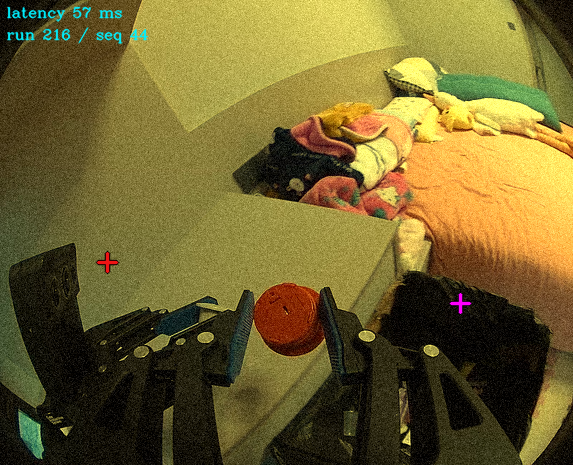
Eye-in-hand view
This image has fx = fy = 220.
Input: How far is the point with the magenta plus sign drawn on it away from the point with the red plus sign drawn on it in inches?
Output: Around 30.3 in
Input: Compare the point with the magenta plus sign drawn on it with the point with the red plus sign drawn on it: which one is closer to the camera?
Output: The point with the magenta plus sign drawn on it
